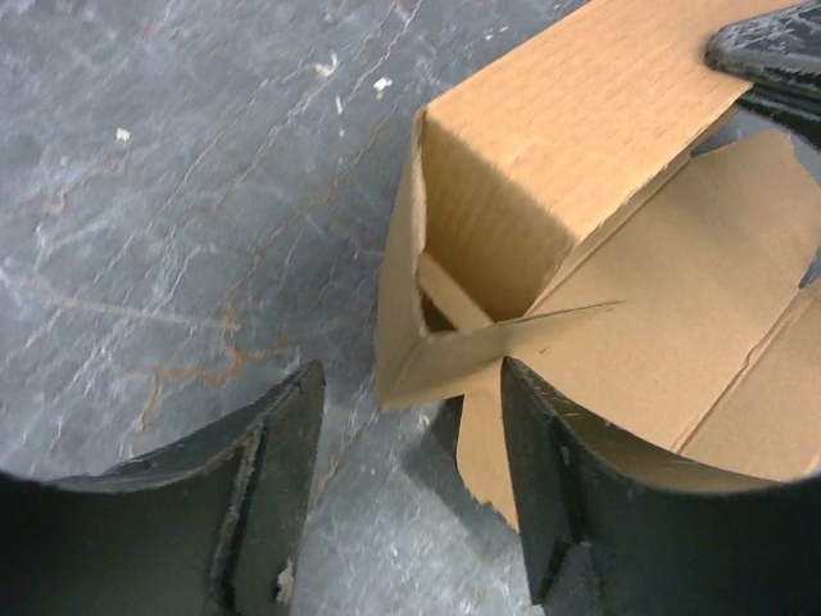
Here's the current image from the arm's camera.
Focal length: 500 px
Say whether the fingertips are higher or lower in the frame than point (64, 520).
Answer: Higher.
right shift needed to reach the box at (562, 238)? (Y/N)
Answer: Y.
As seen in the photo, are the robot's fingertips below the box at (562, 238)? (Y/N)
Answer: Y.
